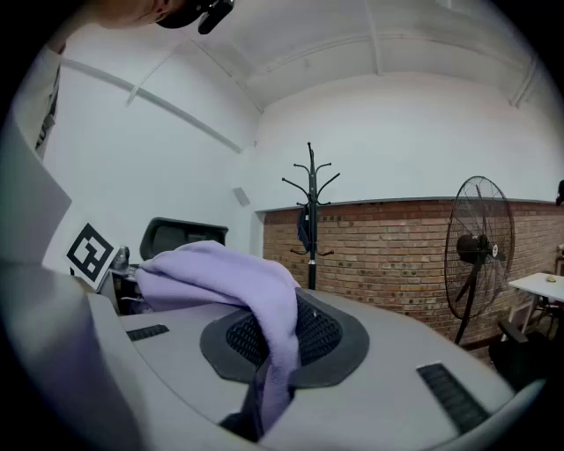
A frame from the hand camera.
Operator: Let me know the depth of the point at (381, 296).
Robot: 864 mm.
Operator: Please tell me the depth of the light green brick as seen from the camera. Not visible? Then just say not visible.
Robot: not visible
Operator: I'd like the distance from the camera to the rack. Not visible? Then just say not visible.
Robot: 819 mm.
